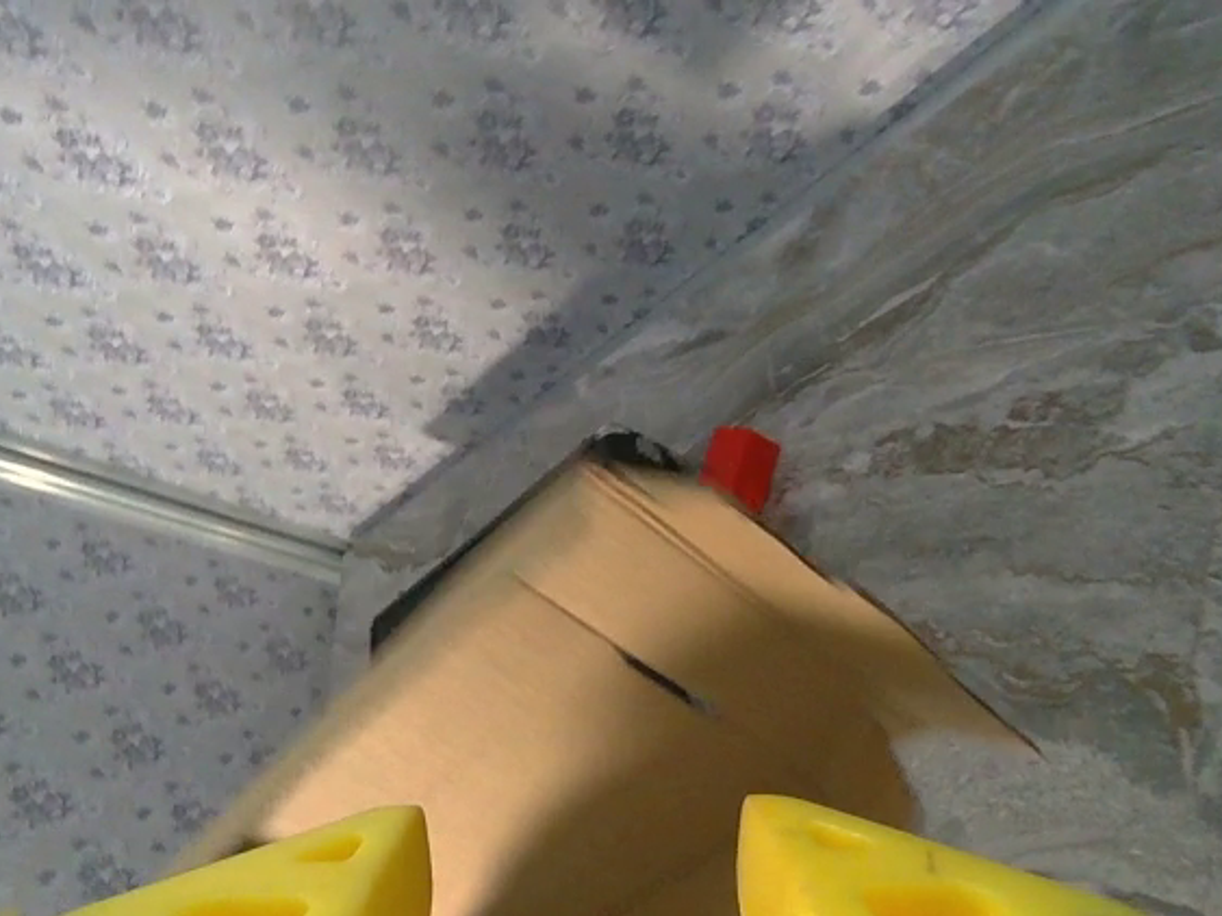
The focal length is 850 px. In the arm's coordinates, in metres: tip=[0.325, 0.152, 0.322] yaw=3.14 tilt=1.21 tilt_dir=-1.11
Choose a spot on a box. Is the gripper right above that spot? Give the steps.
Box: pixel (628, 663)
Spot straight below the gripper: right of the image
Error right in the image ≈ -0.073 m
Error up in the image ≈ 0.064 m
Image right, in the arm's axes = (cos(yaw), sin(yaw)) = (cos(3.14), sin(3.14)) = (-1.000, 0.002)
Image up, in the arm's axes = (-sin(yaw), cos(yaw)) = (-0.002, -1.000)
Move = error right · image right + error up · image up = -0.073 · (-1.000, 0.002) + 0.064 · (-0.002, -1.000) = (0.073, -0.064) m
Goal = tip + move = (0.325, 0.152) + (0.073, -0.064) = (0.398, 0.088) m
Length of the move = √(0.073² + (-0.064)²) = 0.097 m
Lined up (within 0.02 m)? 0.097 ≥ 0.02, so no
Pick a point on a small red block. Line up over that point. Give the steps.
Small red block: pixel (739, 461)
Spot straight below the gripper: right of the image
Error right in the image ≈ -0.166 m
Error up in the image ≈ 0.262 m
Image right, in the arm's axes = (cos(yaw), sin(yaw)) = (cos(3.14), sin(3.14)) = (-1.000, 0.002)
Image up, in the arm's axes = (-sin(yaw), cos(yaw)) = (-0.002, -1.000)
Move = error right · image right + error up · image up = -0.166 · (-1.000, 0.002) + 0.262 · (-0.002, -1.000) = (0.165, -0.262) m
Goal = tip + move = (0.325, 0.152) + (0.165, -0.262) = (0.490, -0.110) m
Length of the move = √(0.165² + (-0.262)²) = 0.310 m
Lined up before the move (within 0.02 m)? 0.310 ≥ 0.02, so no
